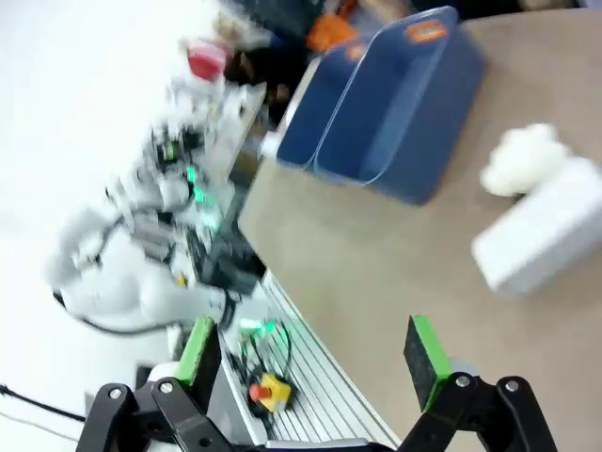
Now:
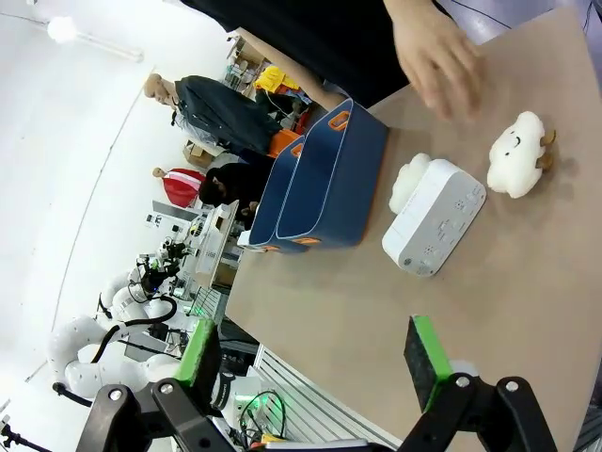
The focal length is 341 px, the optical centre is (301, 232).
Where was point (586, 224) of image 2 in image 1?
out of view
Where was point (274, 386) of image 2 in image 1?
[282, 315]
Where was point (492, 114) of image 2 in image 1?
out of view
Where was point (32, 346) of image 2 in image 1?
[38, 226]
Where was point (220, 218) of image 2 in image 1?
[243, 109]
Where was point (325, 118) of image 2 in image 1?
[404, 21]
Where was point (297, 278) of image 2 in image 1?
[332, 213]
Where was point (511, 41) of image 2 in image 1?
out of view
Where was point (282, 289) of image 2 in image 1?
[311, 220]
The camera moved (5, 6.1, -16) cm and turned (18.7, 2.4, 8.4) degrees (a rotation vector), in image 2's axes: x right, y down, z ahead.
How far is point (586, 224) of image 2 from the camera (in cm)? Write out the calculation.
In image 1: out of view, so can't triangulate
Depth by eye ≈ 24.0 cm
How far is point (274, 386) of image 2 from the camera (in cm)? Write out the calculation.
In image 1: (282, 315)
Lens distortion: too large to triangulate
Depth by eye ≈ 99.0 cm
